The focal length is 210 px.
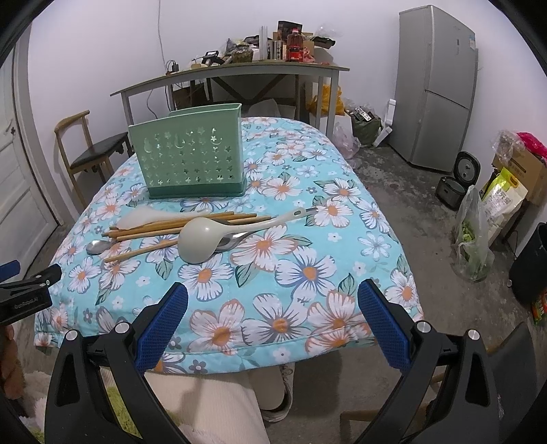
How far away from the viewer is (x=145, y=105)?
1549mm

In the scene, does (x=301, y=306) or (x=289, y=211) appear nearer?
(x=301, y=306)

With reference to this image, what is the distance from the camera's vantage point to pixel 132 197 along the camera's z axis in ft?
1.123

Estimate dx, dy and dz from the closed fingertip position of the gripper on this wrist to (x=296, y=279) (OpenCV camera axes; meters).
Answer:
(0.026, 0.021, 0.091)

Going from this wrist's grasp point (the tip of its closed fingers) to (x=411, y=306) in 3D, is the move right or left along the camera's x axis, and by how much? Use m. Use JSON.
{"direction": "right", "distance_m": 0.168}

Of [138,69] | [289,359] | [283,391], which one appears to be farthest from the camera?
[138,69]

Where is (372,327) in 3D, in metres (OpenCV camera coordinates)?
(0.049, 0.049, 0.085)

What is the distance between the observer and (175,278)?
21.6 cm

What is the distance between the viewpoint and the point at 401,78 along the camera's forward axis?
141.2 centimetres

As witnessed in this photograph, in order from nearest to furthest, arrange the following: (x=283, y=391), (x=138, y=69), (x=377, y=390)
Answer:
(x=283, y=391)
(x=377, y=390)
(x=138, y=69)

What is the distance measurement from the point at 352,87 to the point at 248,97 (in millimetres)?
1072

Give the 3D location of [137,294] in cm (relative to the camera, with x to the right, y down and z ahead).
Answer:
(-14.9, 7.7, 19.3)

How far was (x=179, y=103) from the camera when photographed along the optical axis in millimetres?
1404

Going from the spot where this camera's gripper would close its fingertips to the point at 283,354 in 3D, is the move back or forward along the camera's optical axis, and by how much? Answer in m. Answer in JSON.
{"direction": "forward", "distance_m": 0.053}

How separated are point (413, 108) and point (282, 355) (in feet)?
6.838

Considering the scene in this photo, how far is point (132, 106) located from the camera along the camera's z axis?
135.4 cm

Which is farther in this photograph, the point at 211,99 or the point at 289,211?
the point at 211,99

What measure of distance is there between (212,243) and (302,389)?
1.889 ft

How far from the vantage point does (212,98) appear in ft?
5.812

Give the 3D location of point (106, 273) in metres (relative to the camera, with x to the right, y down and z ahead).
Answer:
(-0.220, 0.063, 0.214)

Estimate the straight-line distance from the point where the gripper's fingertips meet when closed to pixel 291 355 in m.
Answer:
0.110

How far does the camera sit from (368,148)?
1803 mm

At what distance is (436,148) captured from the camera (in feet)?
4.614

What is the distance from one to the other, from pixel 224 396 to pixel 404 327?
0.646ft

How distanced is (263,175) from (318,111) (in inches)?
46.72

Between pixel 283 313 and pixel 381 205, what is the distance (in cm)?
116.6

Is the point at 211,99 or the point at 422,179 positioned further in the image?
the point at 211,99
